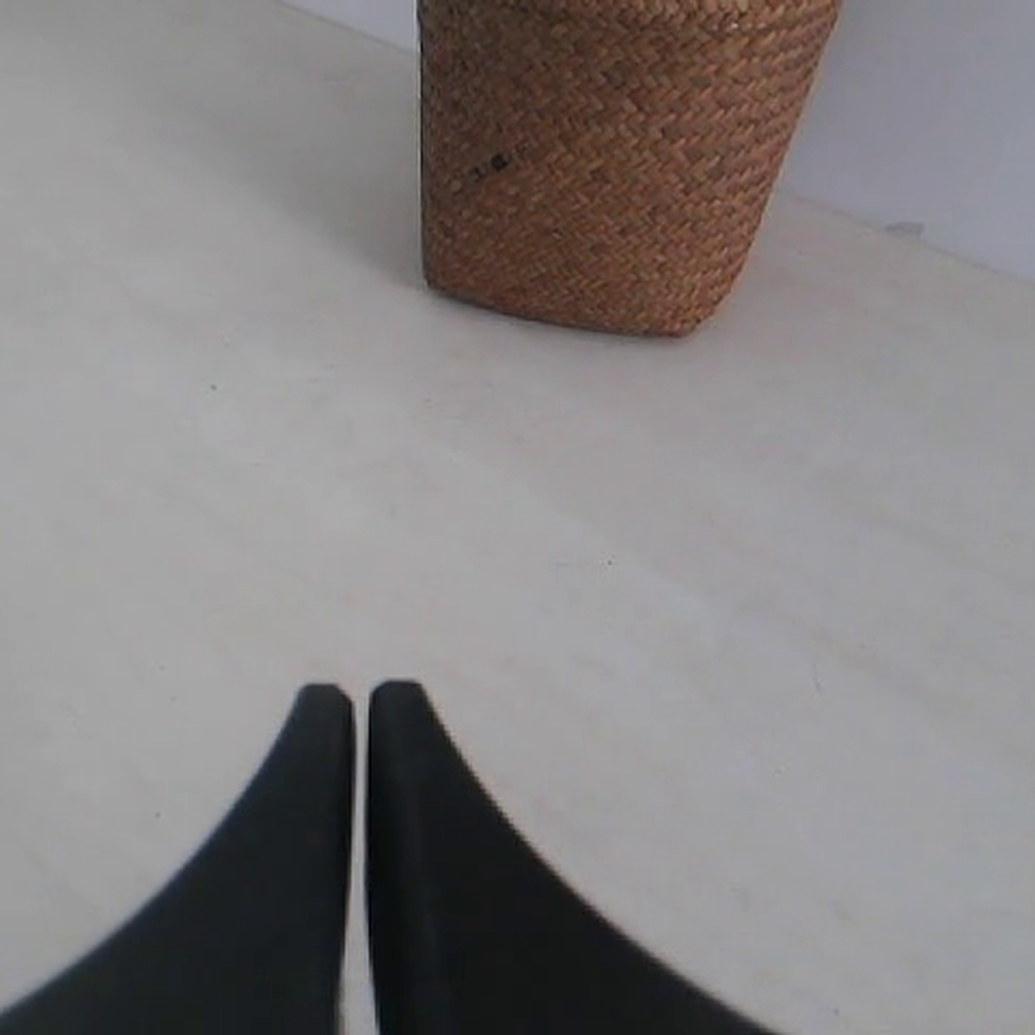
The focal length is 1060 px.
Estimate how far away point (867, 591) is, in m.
0.45
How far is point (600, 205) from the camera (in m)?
0.51
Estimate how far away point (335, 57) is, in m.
0.83
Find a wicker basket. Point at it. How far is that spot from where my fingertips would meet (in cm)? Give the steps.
Where the fingertips would meet: at (365, 756), depth ≈ 12.0 cm
Wicker basket: at (613, 149), depth ≈ 49.1 cm
Forward = object depth − fingertip depth = 49.1 − 12.0 = 37.1 cm
Right of the fingertips ≈ 11.2 cm
Down from the fingertips ≈ -18.1 cm
Straight-line distance = √(forward² + right² + down²) = √(37.1² + 11.2² + (-18.1)²) = 42.8 cm
